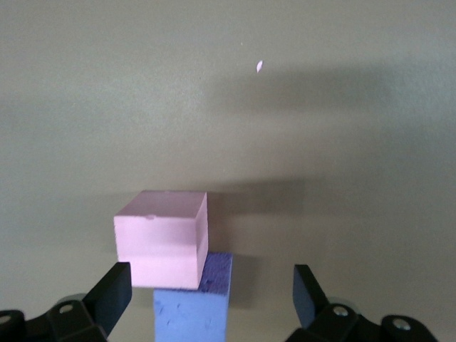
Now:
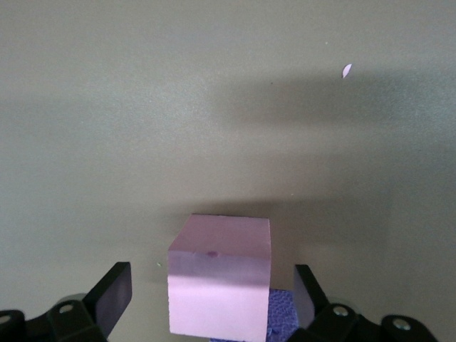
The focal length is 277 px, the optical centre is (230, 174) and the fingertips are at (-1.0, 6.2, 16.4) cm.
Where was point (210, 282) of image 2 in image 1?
[150, 241]
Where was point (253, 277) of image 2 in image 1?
[183, 235]
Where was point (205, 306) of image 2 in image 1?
[148, 261]
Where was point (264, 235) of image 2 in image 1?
[197, 203]
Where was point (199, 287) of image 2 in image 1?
[142, 245]
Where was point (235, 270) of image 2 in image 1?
[168, 229]
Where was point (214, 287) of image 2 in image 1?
[154, 244]
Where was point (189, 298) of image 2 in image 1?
[134, 255]
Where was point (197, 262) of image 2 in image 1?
[137, 224]
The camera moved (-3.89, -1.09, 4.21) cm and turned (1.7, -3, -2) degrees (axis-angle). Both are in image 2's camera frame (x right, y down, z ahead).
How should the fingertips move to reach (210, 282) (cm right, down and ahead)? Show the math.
Match in image 1: (150, 241)
Lens distortion: small
Without the rotation = (150, 241) rotated by (-1.7, 3, 2) degrees = (163, 246)
Shift in x = 163 − 210 = -47 px
Pixels from centre = 163 − 230 = -67 px
Depth = (focal length × move right − pixels from centre × move ahead) / shift = (277 × (-3.89) − (-67) × 4.21) / (-47) = (-1077.53 − (-282.07)) / (-47) = -795.46 / (-47) = 16.9 cm
Right of the camera = (x − centre x) × depth / focal length = (210 − 230) × 16.9 / 277 = -1.2 cm
Down from the camera = (y − centre y) × depth / focal length = (282 − 174) × 16.9 / 277 = 6.6 cm
From the fingertips = (right, down, depth) − fingertips = (-1.2, 6.6, 16.9) − (-1.0, 6.2, 16.4) = (-0.2, 0.4, 0.5) cm
Between the fingers? maybe
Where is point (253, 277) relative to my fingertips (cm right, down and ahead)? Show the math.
Match in image 1: (183, 235)
Lens distortion: small
Without the rotation = (183, 235) rotated by (-1.7, 3, 2) degrees = (195, 242)
Shift in x = 195 − 253 = -58 px
Pixels from centre = 195 − 230 = -35 px
Depth = (focal length × move right − pixels from centre × move ahead) / shift = (277 × (-3.89) − (-35) × 4.21) / (-58) = (-1077.53 − (-147.35)) / (-58) = -930.18 / (-58) = 16.0 cm
Right of the camera = (x − centre x) × depth / focal length = (253 − 230) × 16.0 / 277 = 1.3 cm
Down from the camera = (y − centre y) × depth / focal length = (277 − 174) × 16.0 / 277 = 5.9 cm
From the fingertips = (right, down, depth) − fingertips = (1.3, 5.9, 16.0) − (-1.0, 6.2, 16.4) = (2.3, -0.3, -0.4) cm
Between the fingers? maybe
